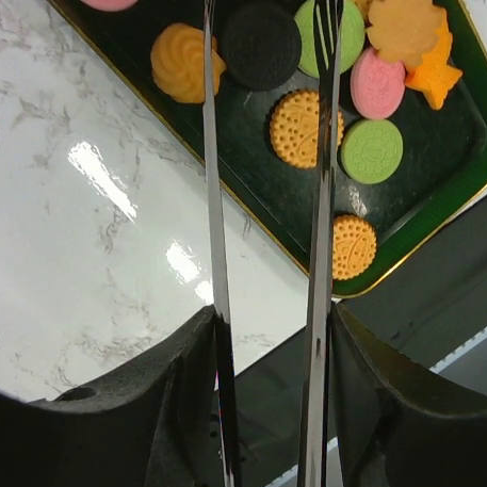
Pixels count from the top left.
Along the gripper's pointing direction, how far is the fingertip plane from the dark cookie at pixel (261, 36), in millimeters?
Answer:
161 mm.
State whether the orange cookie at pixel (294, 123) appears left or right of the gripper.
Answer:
Right.
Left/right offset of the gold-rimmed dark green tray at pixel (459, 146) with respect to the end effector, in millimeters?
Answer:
138 mm right.
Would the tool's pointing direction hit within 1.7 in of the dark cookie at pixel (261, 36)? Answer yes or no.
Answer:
Yes.
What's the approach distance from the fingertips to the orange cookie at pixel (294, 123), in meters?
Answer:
0.148 m.
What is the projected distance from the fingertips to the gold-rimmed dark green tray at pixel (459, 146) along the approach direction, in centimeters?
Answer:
17.8 cm.
